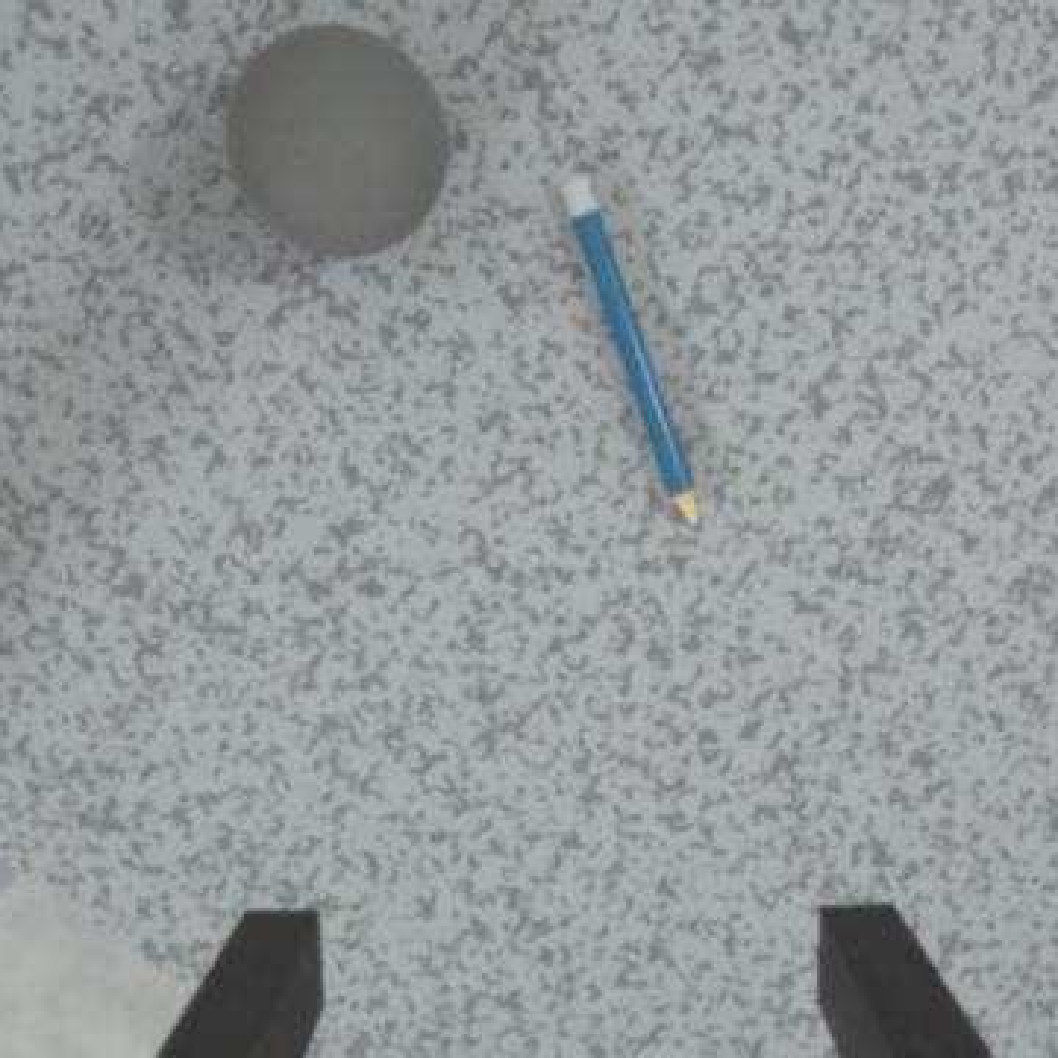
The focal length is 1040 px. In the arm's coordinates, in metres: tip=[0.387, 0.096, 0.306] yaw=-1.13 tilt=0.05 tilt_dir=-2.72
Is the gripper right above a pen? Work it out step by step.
Pen: at (630, 342)
Going straight down, the gripper lands at: (564, 493)
Error right in the picture ~ 0.023 m
Error up in the picture ~ 0.053 m
Picture right, in the arm's axes = (cos(yaw), sin(yaw)) = (cos(-1.13), sin(-1.13)) = (0.427, -0.904)
Picture up, in the arm's axes = (-sin(yaw), cos(yaw)) = (0.904, 0.427)
Move = error right * picture right + error up * picture up = 0.023 * (0.427, -0.904) + 0.053 * (0.904, 0.427) = (0.058, 0.002) m
Target = tip + move = (0.387, 0.096) + (0.058, 0.002) = (0.445, 0.098) m
Length of the move = sqrt(0.058**2 + 0.002**2) = 0.058 m
Lined up (within 0.02 m)? 0.058 >= 0.02, so no
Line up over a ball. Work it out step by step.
Ball: at (336, 139)
Going straight down, the gripper lands at: (564, 493)
Error right in the picture ~ -0.062 m
Error up in the picture ~ 0.109 m
Picture right, in the arm's axes = (cos(yaw), sin(yaw)) = (cos(-1.13), sin(-1.13)) = (0.427, -0.904)
Picture up, in the arm's axes = (-sin(yaw), cos(yaw)) = (0.904, 0.427)
Move = error right * picture right + error up * picture up = -0.062 * (0.427, -0.904) + 0.109 * (0.904, 0.427) = (0.072, 0.103) m
Target = tip + move = (0.387, 0.096) + (0.072, 0.103) = (0.459, 0.199) m
Length of the move = sqrt(0.072**2 + 0.103**2) = 0.126 m
Lined up before moving (within 0.02 m)? 0.126 >= 0.02, so no
